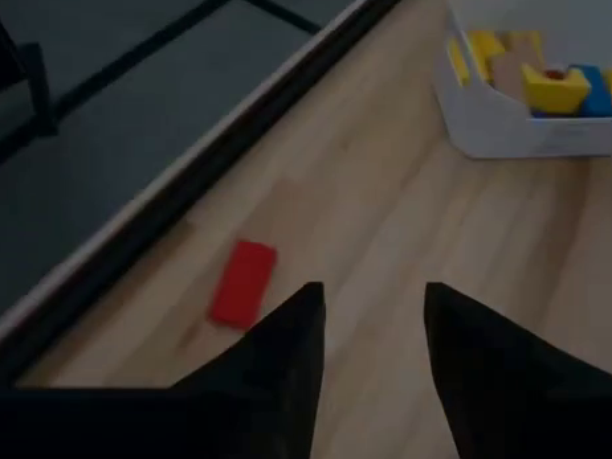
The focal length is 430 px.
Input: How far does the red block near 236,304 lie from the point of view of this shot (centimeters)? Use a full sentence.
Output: In this image, the depth of the red block near 236,304 is roughly 28.8 cm.
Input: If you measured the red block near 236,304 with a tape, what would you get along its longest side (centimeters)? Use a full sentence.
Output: From one end to the other, the red block near 236,304 is roughly 6.1 cm.
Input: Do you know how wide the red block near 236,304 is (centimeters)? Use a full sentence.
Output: The real-world width of the red block near 236,304 is close to 3.0 cm.
